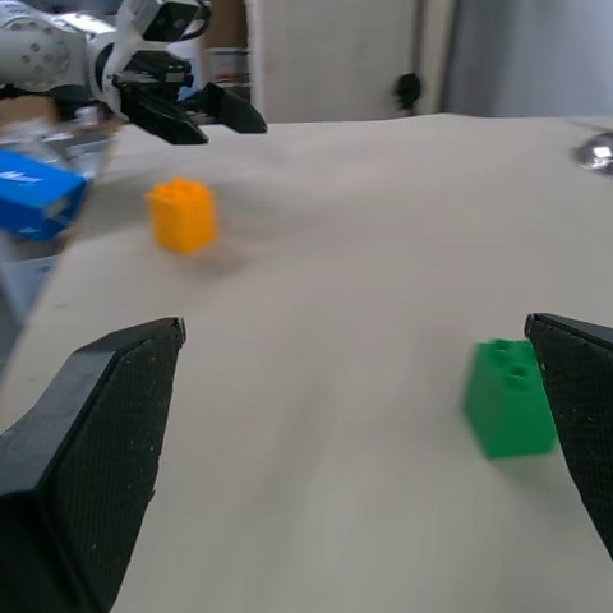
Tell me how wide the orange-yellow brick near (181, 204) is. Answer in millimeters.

approximately 43 mm

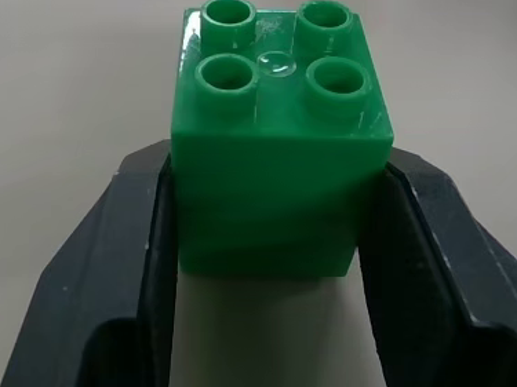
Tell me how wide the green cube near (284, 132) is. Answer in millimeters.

approximately 31 mm

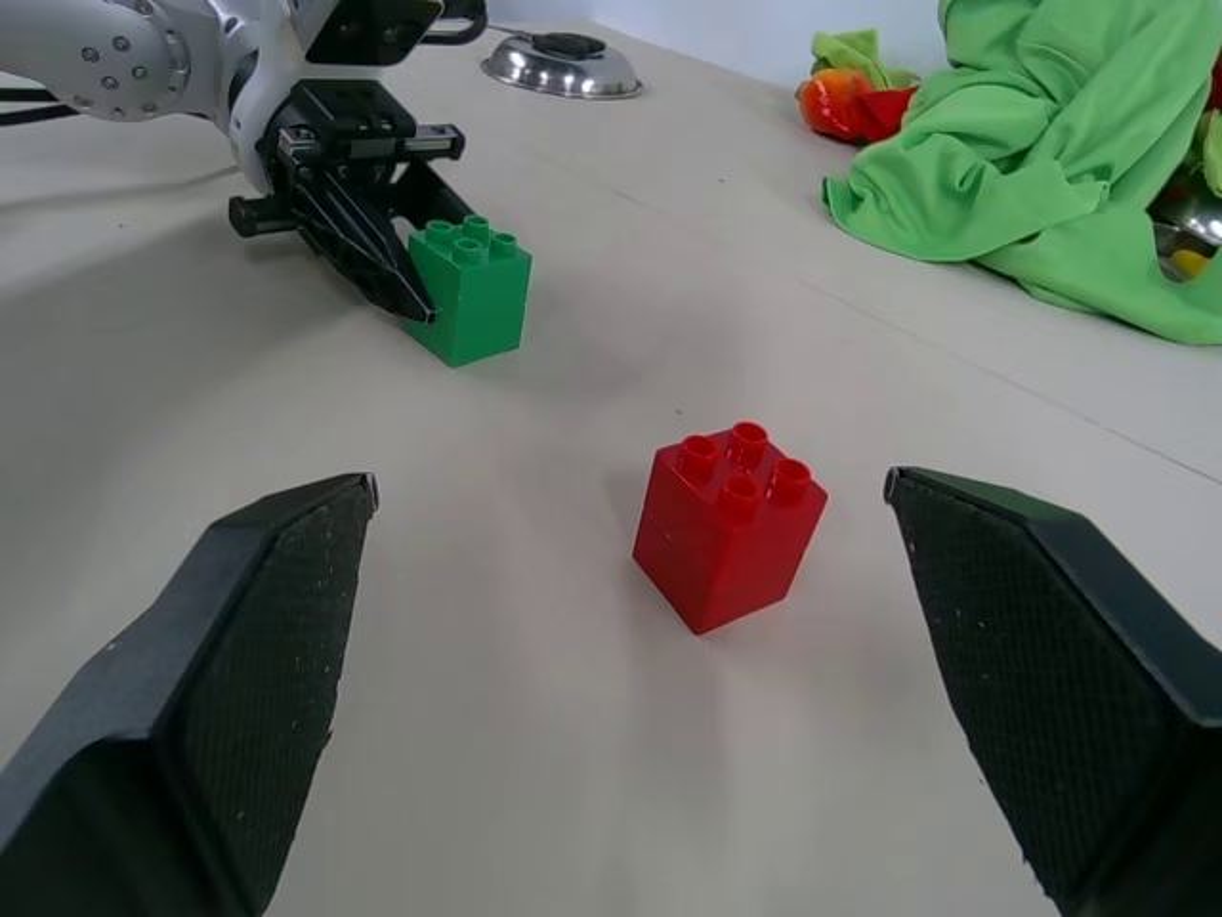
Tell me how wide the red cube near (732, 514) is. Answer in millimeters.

approximately 49 mm

